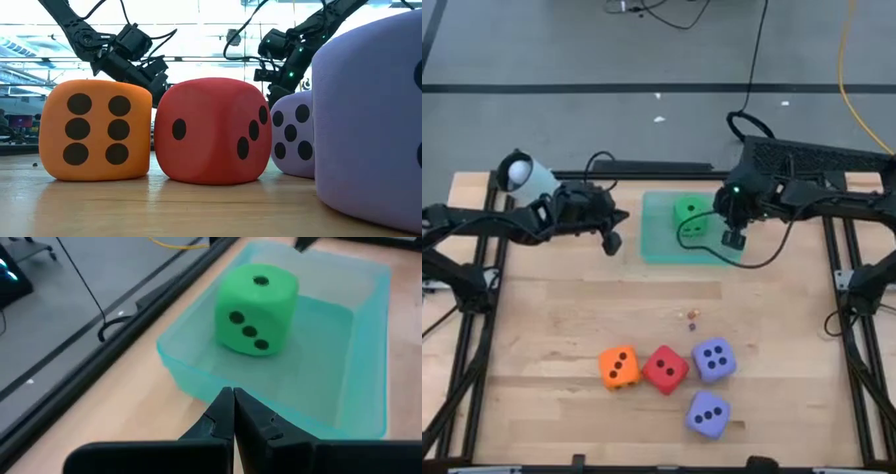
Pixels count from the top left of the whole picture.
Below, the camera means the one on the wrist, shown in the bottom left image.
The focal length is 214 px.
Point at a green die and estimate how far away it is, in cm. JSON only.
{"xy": [256, 308], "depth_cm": 20.4}
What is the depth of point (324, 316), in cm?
30.3
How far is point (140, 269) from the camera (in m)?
1.968
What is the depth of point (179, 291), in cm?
33.2
